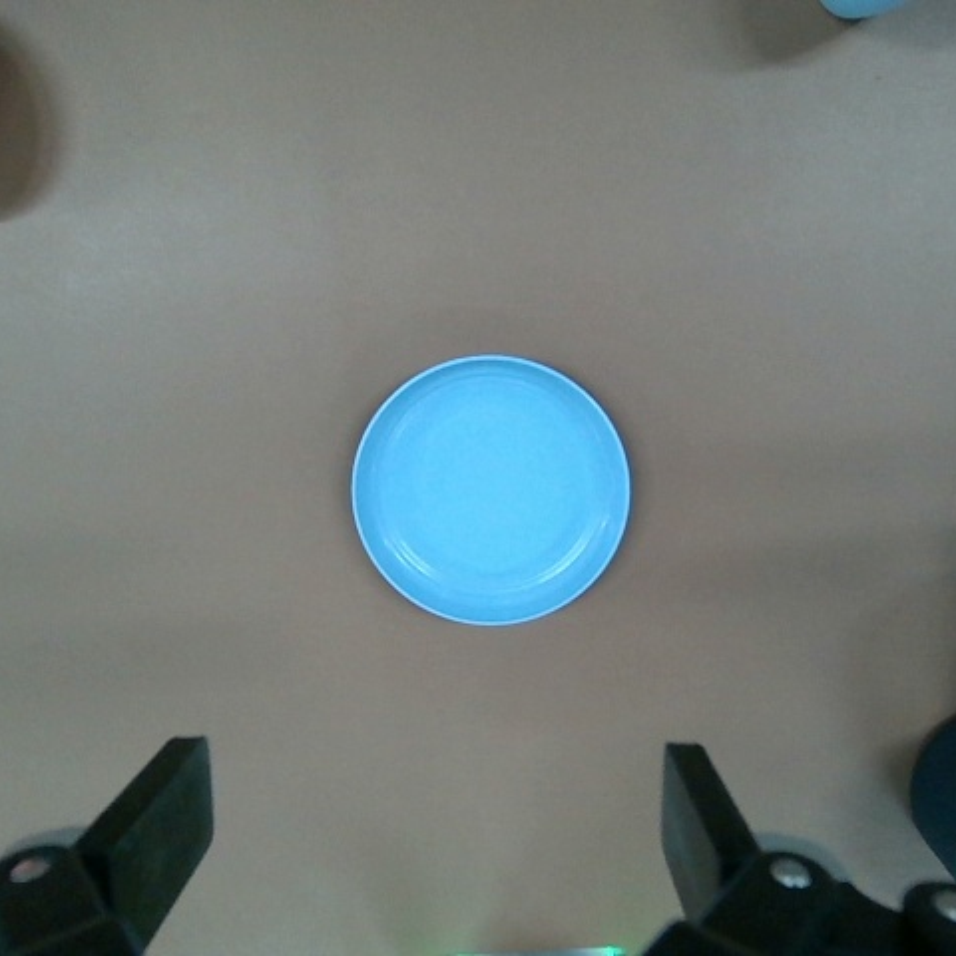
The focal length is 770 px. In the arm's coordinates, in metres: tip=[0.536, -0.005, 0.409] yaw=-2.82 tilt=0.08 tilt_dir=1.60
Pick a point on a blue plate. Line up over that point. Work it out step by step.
Blue plate: at (492, 482)
Going straight down, the gripper lands at: (487, 454)
Gap right in the image ≈ 0.003 m
Gap up in the image ≈ -0.021 m
Image right, in the arm's axes = (cos(yaw), sin(yaw)) = (cos(-2.82), sin(-2.82)) = (-0.949, -0.316)
Image up, in the arm's axes = (-sin(yaw), cos(yaw)) = (0.316, -0.949)
Move = gap right · image right + gap up · image up = 0.003 · (-0.949, -0.316) + (-0.021) · (0.316, -0.949) = (-0.009, 0.019) m
New position = tip + move = (0.536, -0.005) + (-0.009, 0.019) = (0.527, 0.014) m
Length of the move = √((-0.009)² + 0.019²) = 0.021 m
Lined up before moving (within 0.02 m)? 0.021 ≥ 0.02, so no
